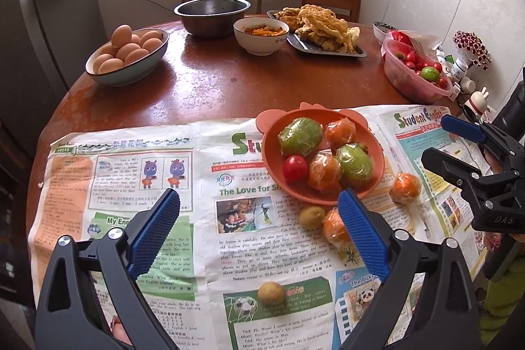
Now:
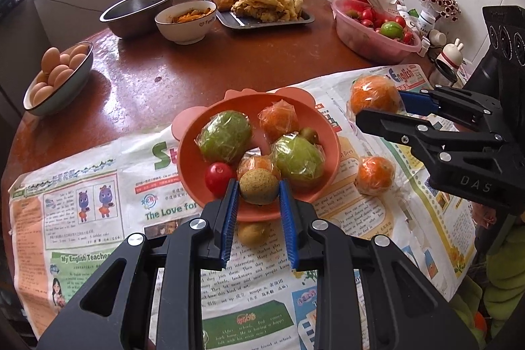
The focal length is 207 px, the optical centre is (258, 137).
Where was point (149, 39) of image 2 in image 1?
[218, 42]
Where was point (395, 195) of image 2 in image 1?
[418, 208]
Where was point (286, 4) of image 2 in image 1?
[345, 37]
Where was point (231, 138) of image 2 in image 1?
[309, 138]
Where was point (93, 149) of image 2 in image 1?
[167, 126]
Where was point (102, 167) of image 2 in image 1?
[176, 143]
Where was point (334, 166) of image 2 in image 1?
[378, 175]
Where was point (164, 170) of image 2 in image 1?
[242, 156]
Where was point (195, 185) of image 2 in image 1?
[274, 170]
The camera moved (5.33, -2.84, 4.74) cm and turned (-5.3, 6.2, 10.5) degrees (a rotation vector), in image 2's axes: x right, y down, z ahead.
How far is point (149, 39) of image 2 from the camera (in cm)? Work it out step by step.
In image 1: (218, 42)
Lens distortion: too large to triangulate
Estimated depth ≈ 35.4 cm
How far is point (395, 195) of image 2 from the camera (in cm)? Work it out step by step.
In image 1: (418, 208)
Lens distortion: too large to triangulate
Estimated depth ≈ 19.3 cm
